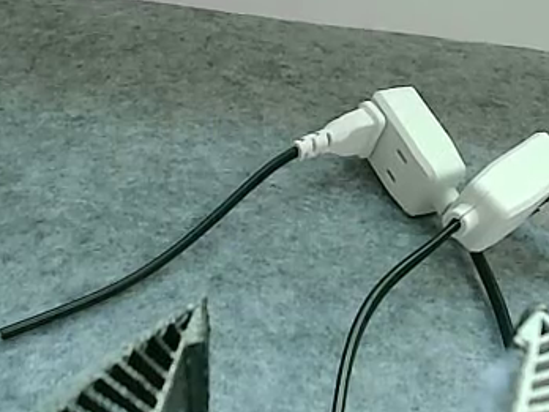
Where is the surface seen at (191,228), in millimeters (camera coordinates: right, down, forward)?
(-31, 8, 262)

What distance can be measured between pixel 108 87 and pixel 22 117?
0.141 ft

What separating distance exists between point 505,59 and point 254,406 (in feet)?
0.889

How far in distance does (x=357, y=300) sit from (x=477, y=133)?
0.132 m

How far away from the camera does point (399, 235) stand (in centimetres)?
27.7

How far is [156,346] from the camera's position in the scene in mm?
114

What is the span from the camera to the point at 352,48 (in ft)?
1.256

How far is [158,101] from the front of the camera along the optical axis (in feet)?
1.047

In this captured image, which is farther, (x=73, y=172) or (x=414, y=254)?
(x=73, y=172)

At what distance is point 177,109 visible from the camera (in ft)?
1.041

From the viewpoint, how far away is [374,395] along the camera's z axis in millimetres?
219

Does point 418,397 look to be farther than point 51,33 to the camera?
No

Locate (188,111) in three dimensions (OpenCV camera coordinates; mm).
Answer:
(-38, -42, 317)

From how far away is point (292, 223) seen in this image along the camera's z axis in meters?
0.273

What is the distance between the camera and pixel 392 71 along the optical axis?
37.0 centimetres

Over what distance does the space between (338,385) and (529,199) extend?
9.6cm

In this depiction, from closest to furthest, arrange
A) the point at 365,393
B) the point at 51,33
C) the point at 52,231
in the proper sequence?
the point at 365,393 < the point at 52,231 < the point at 51,33

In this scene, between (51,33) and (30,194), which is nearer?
(30,194)

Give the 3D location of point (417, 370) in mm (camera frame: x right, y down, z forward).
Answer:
(46, 52, 229)

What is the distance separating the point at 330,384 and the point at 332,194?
0.301ft

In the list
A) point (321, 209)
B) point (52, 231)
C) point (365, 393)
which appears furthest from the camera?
point (321, 209)

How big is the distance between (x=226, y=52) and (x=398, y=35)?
10.4 centimetres

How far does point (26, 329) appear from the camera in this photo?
0.215 meters
